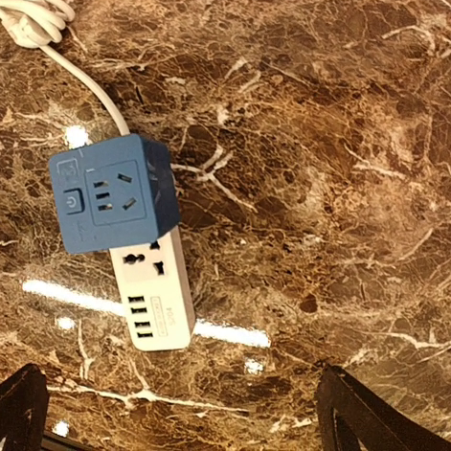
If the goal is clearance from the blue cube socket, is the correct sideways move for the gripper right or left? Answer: right
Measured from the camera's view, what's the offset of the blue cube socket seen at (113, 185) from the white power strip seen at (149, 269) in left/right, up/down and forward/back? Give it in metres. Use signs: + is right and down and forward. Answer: -0.013, -0.055, -0.069
